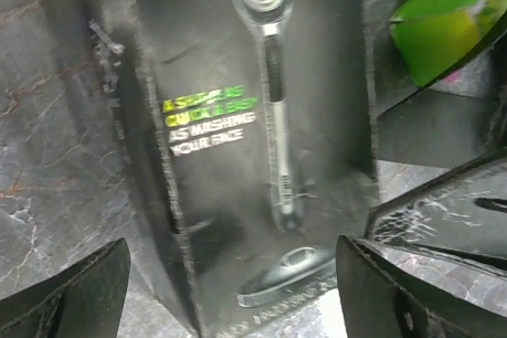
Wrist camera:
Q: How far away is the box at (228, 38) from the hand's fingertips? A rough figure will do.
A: 7 cm.
